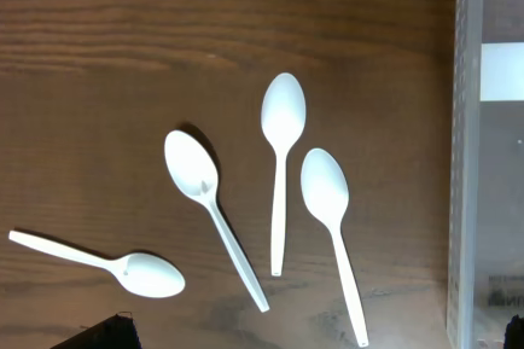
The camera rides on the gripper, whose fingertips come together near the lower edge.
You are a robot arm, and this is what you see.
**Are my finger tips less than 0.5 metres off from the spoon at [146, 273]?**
yep

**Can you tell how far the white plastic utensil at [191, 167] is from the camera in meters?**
roughly 0.325 metres

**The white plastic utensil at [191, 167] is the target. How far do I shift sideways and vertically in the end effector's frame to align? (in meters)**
left by 0.104 metres, down by 0.047 metres

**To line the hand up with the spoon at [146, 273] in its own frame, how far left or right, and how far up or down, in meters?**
left by 0.148 metres, down by 0.136 metres

